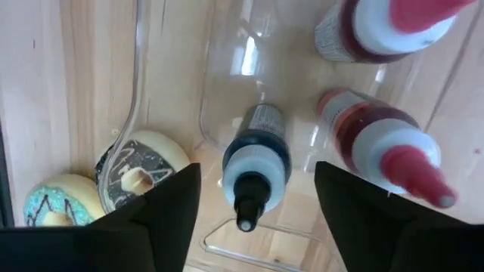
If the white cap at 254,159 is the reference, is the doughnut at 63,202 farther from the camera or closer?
Farther.

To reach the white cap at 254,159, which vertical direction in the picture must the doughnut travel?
Up.

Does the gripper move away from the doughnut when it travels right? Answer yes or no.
Yes.

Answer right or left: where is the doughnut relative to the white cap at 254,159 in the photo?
Left.

